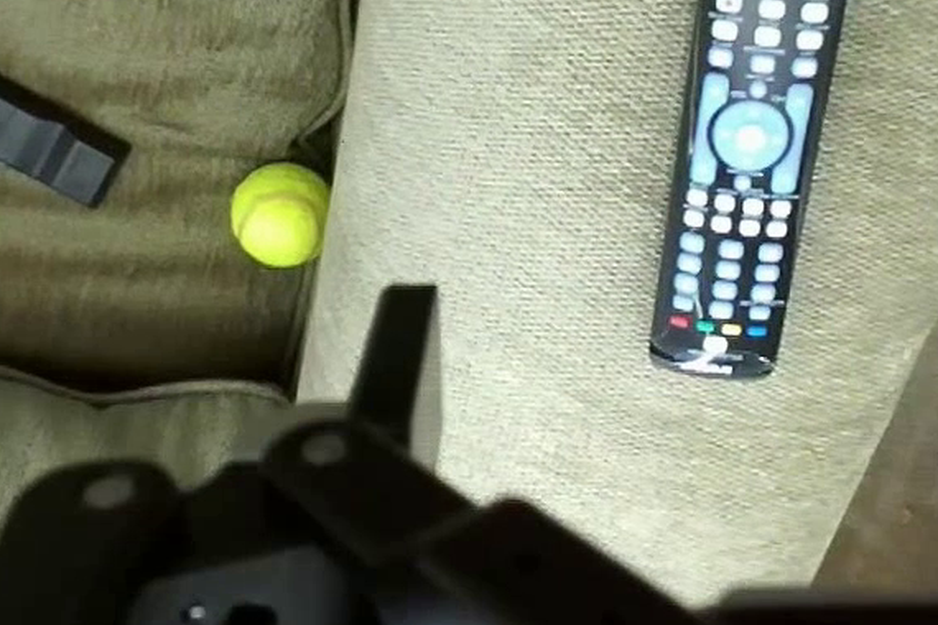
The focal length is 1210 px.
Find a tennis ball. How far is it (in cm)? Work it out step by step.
Location: (282, 194)
Opposite edges: (279, 163), (279, 267)
Size in the image = 267 - 163 = 104 px
Physical size ~ 6.5 cm
Distance = focal length * physical size / size in the image = 1210 * 6.5 / 104 = 75.6 cm
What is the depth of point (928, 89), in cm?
44.9
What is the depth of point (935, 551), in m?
1.507
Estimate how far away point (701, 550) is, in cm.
54.5
